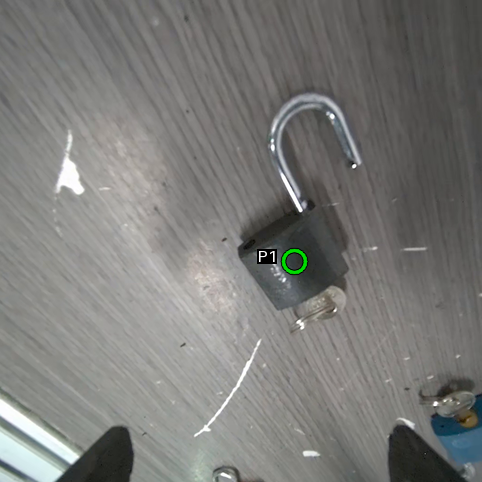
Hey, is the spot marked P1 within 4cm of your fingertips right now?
No

